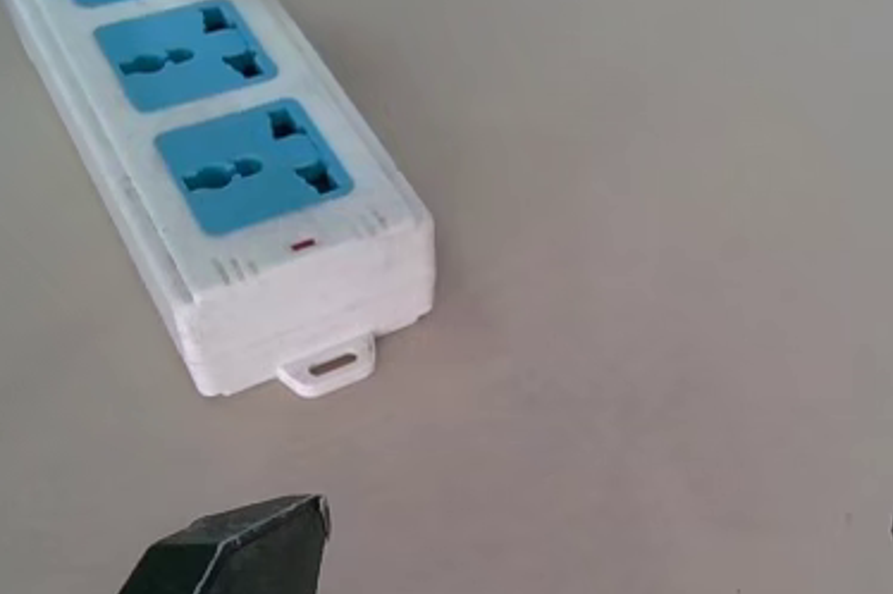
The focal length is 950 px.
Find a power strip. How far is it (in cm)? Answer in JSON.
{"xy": [275, 232], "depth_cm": 19.7}
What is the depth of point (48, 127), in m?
0.247
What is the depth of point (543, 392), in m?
0.225
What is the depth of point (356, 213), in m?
0.203
